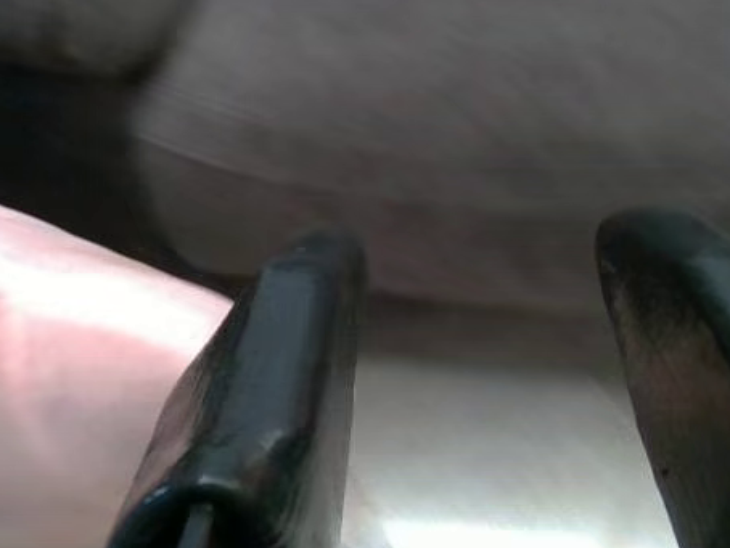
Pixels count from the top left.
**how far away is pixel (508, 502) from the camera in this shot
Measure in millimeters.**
Estimated at 667 millimeters.

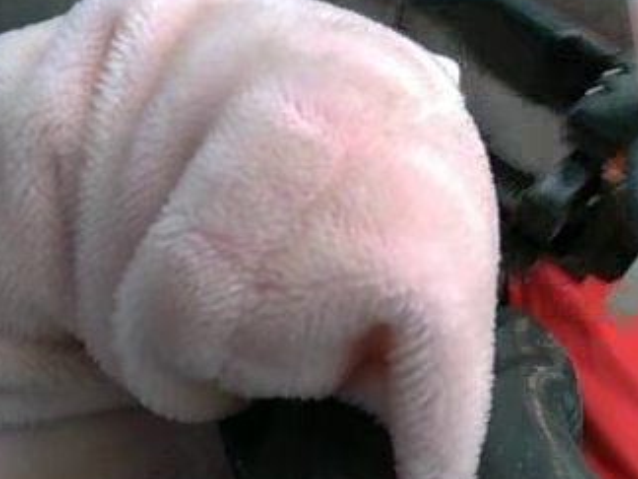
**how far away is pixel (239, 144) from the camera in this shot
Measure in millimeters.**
Estimated at 63 millimeters.

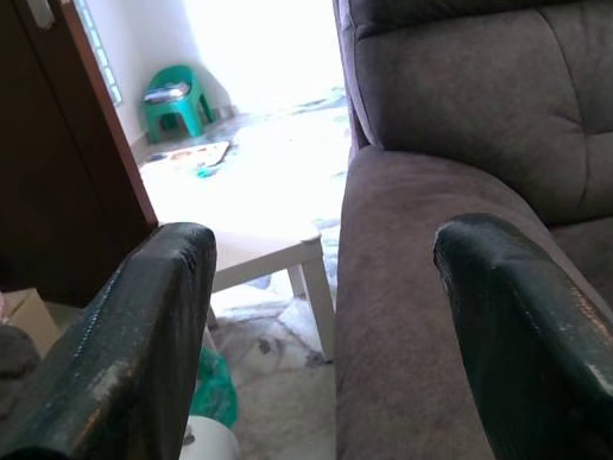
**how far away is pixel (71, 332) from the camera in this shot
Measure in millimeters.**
Estimated at 63 millimeters.

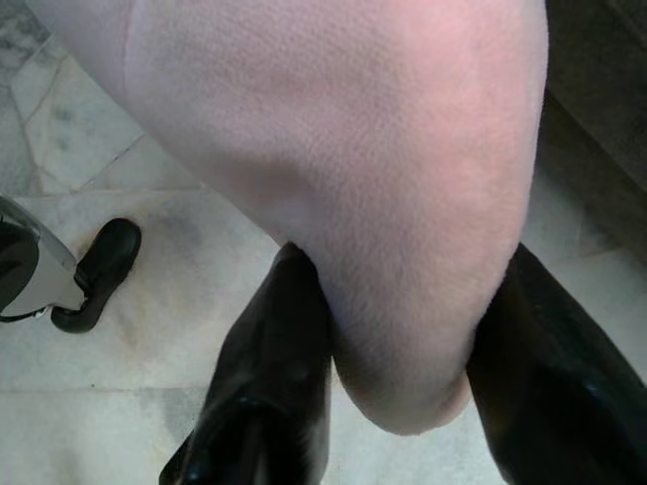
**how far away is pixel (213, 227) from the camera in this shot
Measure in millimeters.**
Estimated at 633 millimeters.

